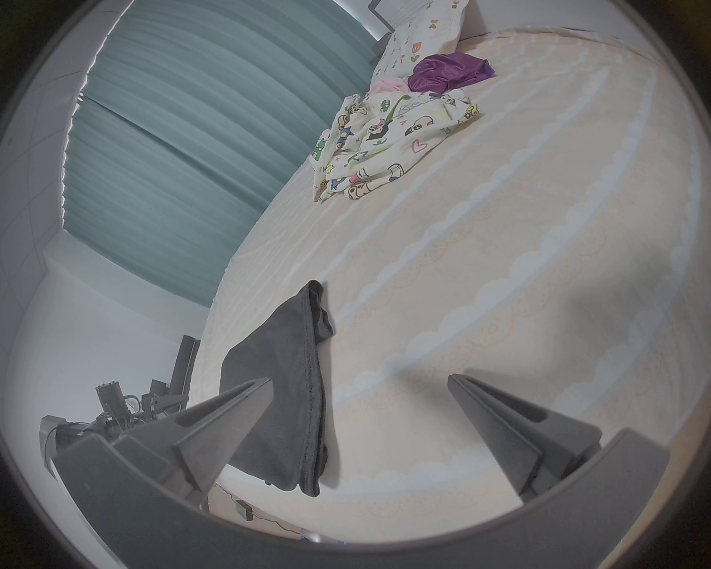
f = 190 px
<question>Okay, the surface at (235, 249) versus the surface at (224, 222): which one's closer to the camera? Use a full sentence.</question>
<answer>Of the surface at (235, 249) and the surface at (224, 222), the shallower in depth is the surface at (224, 222).</answer>
<question>Between the surface at (370, 460) and the surface at (419, 262), how much farther out is the latter? Use a full sentence.</question>
<answer>Compared with the surface at (370, 460), the surface at (419, 262) is farther from the lens by 50mm.</answer>
<question>what is distance of the surface at (508, 423) to the camera
Use a full sentence.</question>
<answer>The photo places the surface at (508, 423) at a depth of 43mm.</answer>
<question>Quick one: depth of the surface at (348, 333)? Use a full sentence.</question>
<answer>The surface at (348, 333) is at a depth of 180mm.</answer>
<question>Please report the distance between the lens and the surface at (431, 397). Use a full sentence.</question>
<answer>The distance between the lens and the surface at (431, 397) is 105mm.</answer>
